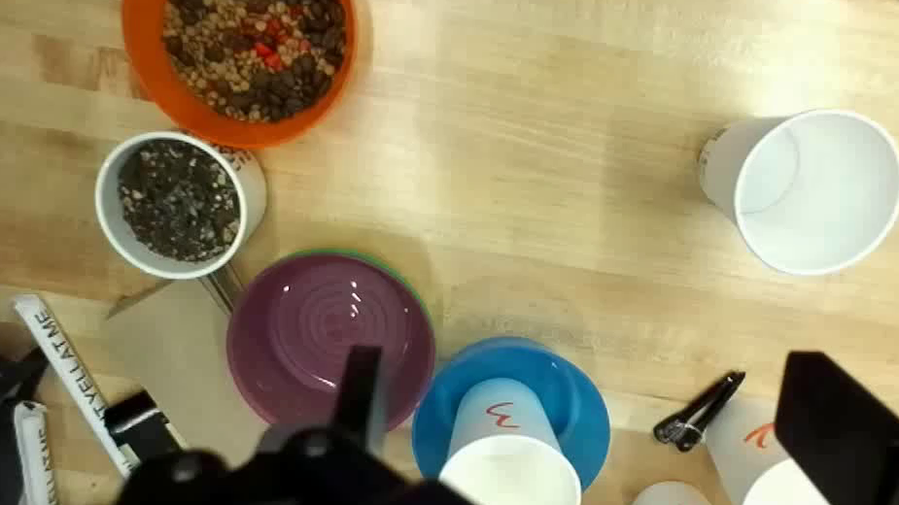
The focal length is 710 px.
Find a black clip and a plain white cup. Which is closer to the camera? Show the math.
Black clip: pixel (698, 414), depth: about 48.5 cm
Plain white cup: pixel (823, 199), depth: about 39.6 cm
Depths: 39.6 < 48.5
Answer: plain white cup
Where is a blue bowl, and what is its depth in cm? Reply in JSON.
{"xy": [572, 399], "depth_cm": 44.9}
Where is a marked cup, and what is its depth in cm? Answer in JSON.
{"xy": [501, 417], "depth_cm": 40.8}
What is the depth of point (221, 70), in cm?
40.5
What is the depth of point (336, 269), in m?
0.440
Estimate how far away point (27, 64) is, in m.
0.408
